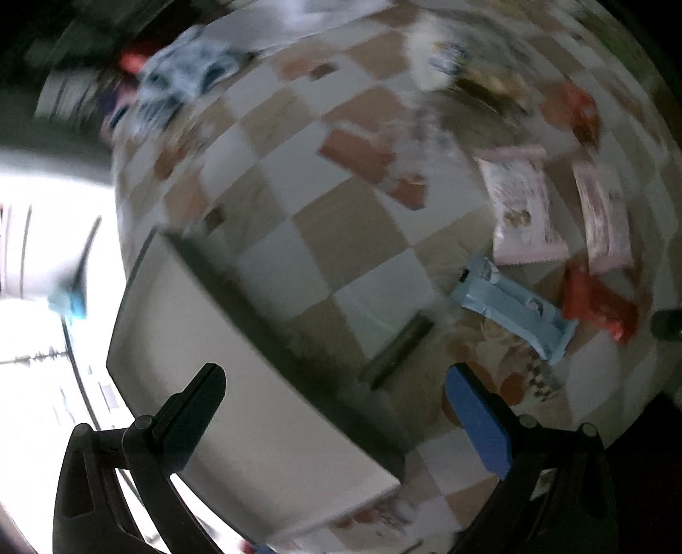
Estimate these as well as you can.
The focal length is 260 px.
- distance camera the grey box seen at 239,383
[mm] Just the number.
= 173
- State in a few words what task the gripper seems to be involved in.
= Sorting or packing small wrapped items
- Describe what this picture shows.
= A two-fingered gripper is held over a table with a checkered covering, where an open pale box and several small wrapped packets are lying.
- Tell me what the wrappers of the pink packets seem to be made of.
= They seem to be made of thin plastic film.
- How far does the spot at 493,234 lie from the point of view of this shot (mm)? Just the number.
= 134
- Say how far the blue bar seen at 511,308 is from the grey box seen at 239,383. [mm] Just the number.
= 186
